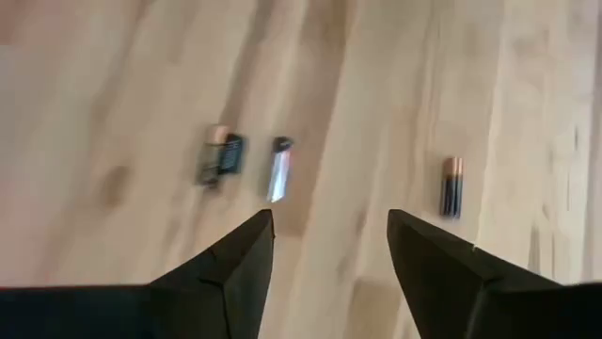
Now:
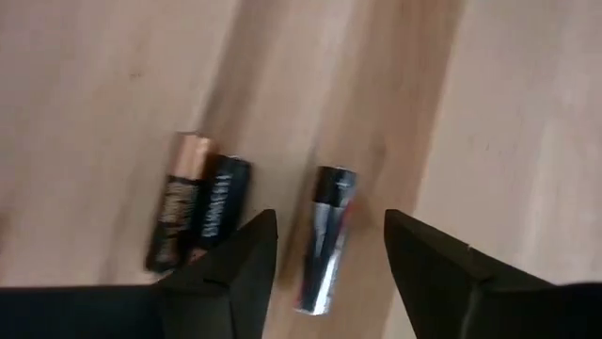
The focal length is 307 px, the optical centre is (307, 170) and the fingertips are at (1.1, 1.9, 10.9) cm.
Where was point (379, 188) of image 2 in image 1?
[304, 149]
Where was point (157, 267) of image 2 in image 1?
[205, 182]
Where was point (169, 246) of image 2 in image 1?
[210, 173]
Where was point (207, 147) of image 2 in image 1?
[226, 129]
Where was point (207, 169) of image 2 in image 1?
[227, 138]
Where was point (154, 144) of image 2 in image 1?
[199, 130]
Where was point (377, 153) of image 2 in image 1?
[304, 131]
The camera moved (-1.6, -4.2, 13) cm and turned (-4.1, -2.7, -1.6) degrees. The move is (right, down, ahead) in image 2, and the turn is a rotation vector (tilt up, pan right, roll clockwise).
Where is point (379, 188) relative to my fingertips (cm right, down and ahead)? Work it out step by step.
In image 1: (304, 149)
Lens distortion: small
Corrected for the turn = (304, 149) rotated by (4.1, 2.7, 1.6) degrees = (319, 127)
Shift in y = 127 - 188 = -61 px
Pixels from centre = 127 - 170 = -43 px
Depth = (focal length · move down - pixels from centre · move ahead) / shift = (307 · (-4.2) - (-43) · 13) / (-61) = (-1289.4 - (-559)) / (-61) = -730.4 / (-61) = 12.0 cm
Right of the camera = (x - centre x) · depth / focal length = (379 - 307) · 12.0 / 307 = 2.8 cm
Down from the camera = (y - centre y) · depth / focal length = (188 - 170) · 12.0 / 307 = 0.7 cm
From the fingertips = (right, down, depth) - fingertips = (2.8, 0.7, 12.0) - (1.1, 1.9, 10.9) = (1.7, -1.2, 1.1) cm
Between the fingers? maybe
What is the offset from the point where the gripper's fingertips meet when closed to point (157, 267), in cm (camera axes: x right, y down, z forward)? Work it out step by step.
In image 1: (205, 182)
Lens distortion: small
Corrected for the turn = (205, 182) rotated by (4.1, 2.7, 1.6) degrees = (221, 157)
Shift in y = 157 - 267 = -110 px
Pixels from centre = 157 - 170 = -13 px
Depth = (focal length · move down - pixels from centre · move ahead) / shift = (307 · (-4.2) - (-13) · 13) / (-110) = (-1289.4 - (-169)) / (-110) = -1120.4 / (-110) = 10.2 cm
Right of the camera = (x - centre x) · depth / focal length = (157 - 307) · 10.2 / 307 = -5.0 cm
Down from the camera = (y - centre y) · depth / focal length = (267 - 170) · 10.2 / 307 = 3.2 cm
From the fingertips = (right, down, depth) - fingertips = (-5.0, 3.2, 10.2) - (1.1, 1.9, 10.9) = (-6.1, 1.3, -0.7) cm
Between the fingers? no
